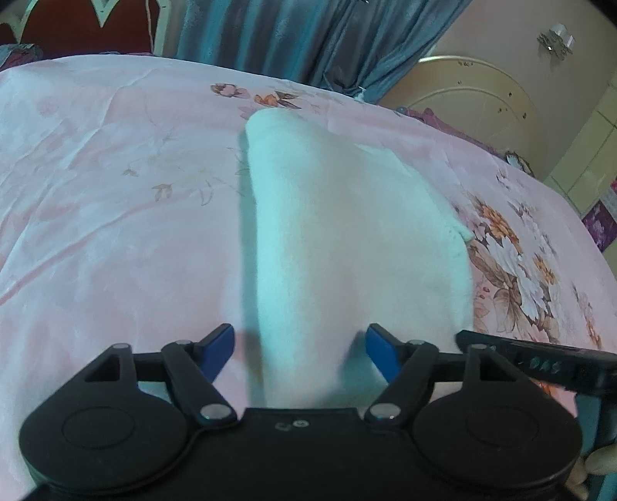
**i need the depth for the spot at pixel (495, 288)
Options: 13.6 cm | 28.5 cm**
28.5 cm

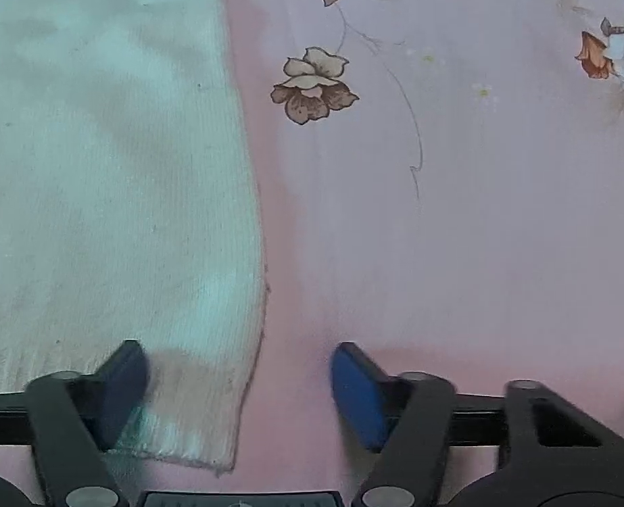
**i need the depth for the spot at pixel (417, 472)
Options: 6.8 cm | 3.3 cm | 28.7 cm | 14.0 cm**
6.8 cm

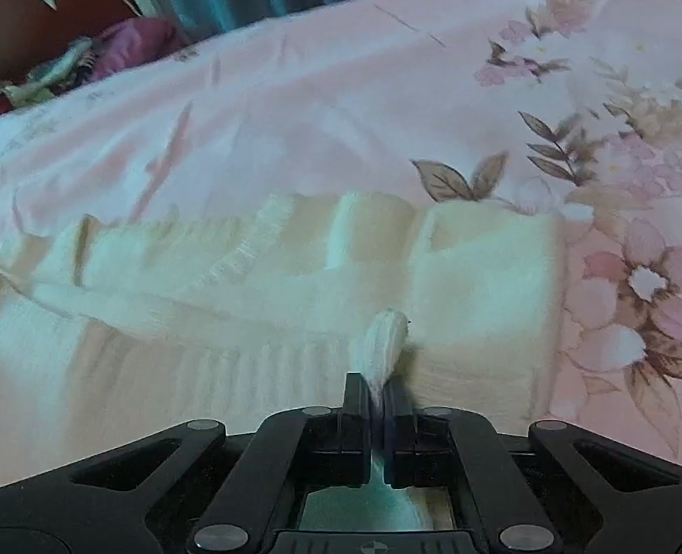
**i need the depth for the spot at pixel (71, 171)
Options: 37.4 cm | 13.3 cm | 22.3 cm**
37.4 cm

